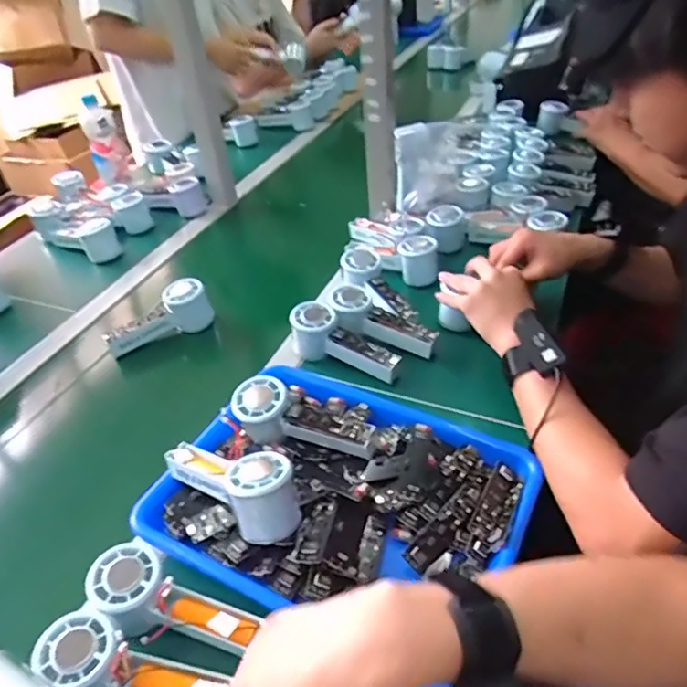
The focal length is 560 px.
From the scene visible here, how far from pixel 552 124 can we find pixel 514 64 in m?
0.952

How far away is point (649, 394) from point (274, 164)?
0.974 meters

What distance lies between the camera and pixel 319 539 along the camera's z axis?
0.497 metres

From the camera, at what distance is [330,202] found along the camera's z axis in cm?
207.2

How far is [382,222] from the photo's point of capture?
0.937 metres

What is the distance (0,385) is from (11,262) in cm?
39.2

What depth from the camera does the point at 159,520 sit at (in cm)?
53.0

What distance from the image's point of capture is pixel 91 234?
96.9 cm

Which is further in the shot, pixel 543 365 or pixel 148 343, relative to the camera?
pixel 148 343

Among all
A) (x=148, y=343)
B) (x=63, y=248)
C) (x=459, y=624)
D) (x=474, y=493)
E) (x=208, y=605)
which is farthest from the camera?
(x=63, y=248)

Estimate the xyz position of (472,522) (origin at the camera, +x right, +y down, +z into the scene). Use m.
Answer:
(0.118, 0.164, 0.511)

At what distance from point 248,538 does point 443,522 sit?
17.6cm

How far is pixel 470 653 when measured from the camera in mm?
294

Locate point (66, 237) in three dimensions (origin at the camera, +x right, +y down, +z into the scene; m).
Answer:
(-0.507, -0.193, 1.020)

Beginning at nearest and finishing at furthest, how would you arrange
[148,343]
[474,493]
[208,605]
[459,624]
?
[459,624] → [208,605] → [474,493] → [148,343]

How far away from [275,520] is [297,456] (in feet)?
0.310

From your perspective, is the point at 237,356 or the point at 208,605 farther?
the point at 237,356

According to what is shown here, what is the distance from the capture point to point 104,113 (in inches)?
44.06

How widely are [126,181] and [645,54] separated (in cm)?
102.5

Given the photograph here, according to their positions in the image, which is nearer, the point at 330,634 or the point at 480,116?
the point at 330,634

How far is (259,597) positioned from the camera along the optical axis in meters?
0.464

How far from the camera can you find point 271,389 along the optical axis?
58.5 centimetres

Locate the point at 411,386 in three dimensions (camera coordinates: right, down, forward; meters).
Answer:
(0.084, 0.054, 0.691)
